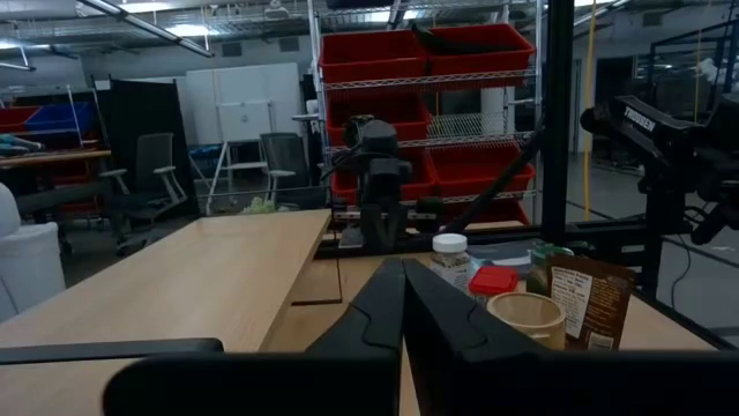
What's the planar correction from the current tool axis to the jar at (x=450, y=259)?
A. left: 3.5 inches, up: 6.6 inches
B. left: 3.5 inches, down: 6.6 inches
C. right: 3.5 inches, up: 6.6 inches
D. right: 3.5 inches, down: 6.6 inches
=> D. right: 3.5 inches, down: 6.6 inches
